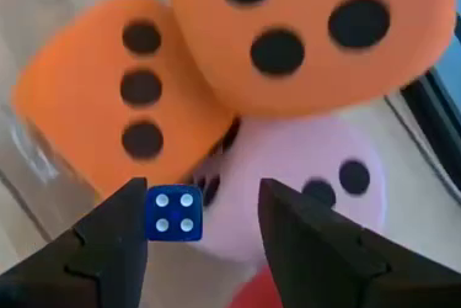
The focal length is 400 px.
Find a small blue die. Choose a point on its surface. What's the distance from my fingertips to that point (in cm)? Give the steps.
Where the fingertips would meet: at (210, 195), depth ≈ 10.9 cm
Small blue die: at (175, 201), depth ≈ 9.5 cm
Ahead = object depth - fingertip depth = 9.5 - 10.9 = -1.4 cm
Right of the fingertips ≈ -1.0 cm
Down from the fingertips ≈ -0.1 cm
Straight-line distance = √(ahead² + right² + down²) = √((-1.4)² + (-1.0)² + (-0.1)²) = 1.7 cm
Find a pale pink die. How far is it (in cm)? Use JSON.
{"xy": [298, 152], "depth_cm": 15.7}
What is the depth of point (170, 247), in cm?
22.2
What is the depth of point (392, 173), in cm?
29.0
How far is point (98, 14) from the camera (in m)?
0.167
